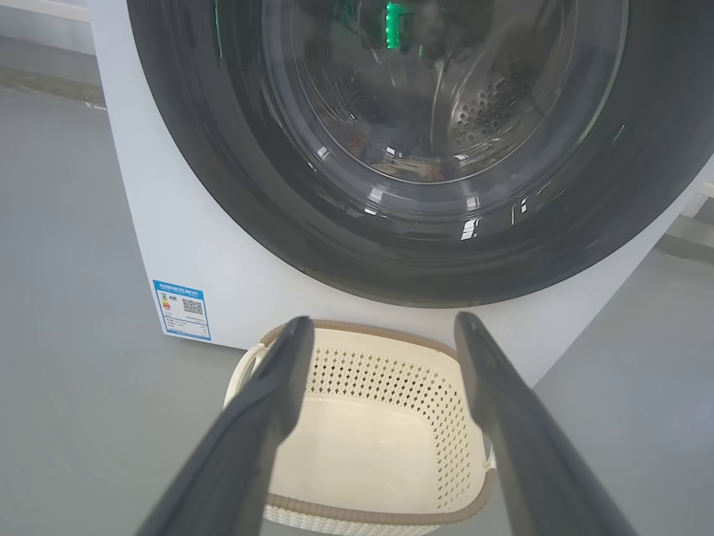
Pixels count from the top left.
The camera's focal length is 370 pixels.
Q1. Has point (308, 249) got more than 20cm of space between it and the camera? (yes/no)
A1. yes

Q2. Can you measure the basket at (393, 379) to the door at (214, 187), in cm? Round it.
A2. 35cm

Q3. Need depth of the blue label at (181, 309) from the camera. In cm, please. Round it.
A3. 54cm

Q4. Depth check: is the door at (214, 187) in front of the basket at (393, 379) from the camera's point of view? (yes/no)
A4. yes

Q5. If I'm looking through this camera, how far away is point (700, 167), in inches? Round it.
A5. 11in

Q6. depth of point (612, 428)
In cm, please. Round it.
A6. 60cm

